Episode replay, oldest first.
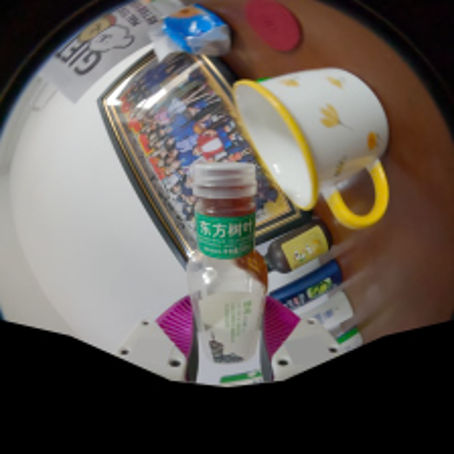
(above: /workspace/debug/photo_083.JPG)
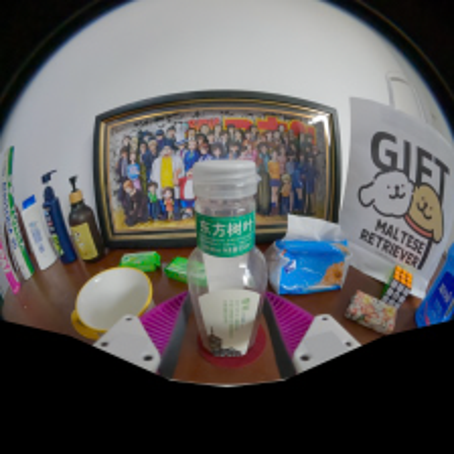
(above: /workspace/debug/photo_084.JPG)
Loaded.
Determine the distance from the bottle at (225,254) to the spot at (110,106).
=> 20.0 inches
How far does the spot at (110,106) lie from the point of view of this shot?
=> 12.1 inches
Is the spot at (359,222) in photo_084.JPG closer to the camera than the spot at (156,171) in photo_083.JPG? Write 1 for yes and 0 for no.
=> 1
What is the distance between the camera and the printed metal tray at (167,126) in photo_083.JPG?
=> 13.3 inches
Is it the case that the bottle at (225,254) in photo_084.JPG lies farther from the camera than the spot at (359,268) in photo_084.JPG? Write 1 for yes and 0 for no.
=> 0
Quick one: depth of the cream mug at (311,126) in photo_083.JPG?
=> 2.5 inches
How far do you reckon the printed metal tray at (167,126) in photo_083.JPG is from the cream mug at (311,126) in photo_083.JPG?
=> 14.6 inches
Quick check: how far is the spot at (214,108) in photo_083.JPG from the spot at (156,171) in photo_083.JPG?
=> 7.8 inches
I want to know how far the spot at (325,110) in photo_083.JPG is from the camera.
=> 2.4 inches
